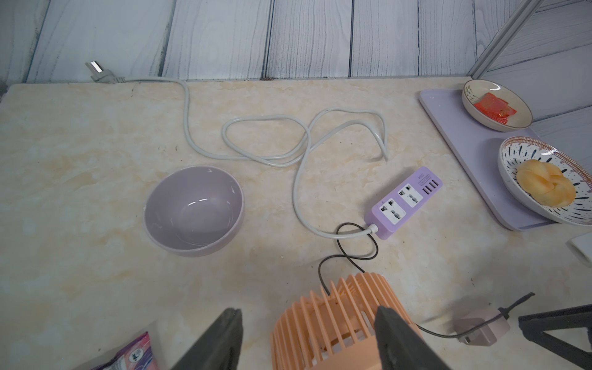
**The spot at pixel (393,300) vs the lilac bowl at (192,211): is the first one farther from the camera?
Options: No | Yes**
No

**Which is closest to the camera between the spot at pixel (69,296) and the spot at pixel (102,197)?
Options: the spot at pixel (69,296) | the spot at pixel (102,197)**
the spot at pixel (69,296)

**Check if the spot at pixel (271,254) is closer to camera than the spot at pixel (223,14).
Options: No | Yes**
Yes

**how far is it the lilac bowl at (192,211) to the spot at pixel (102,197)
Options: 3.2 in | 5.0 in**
5.0 in

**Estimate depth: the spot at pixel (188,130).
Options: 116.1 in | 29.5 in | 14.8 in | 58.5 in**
14.8 in

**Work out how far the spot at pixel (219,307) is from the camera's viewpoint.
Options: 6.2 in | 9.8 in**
9.8 in

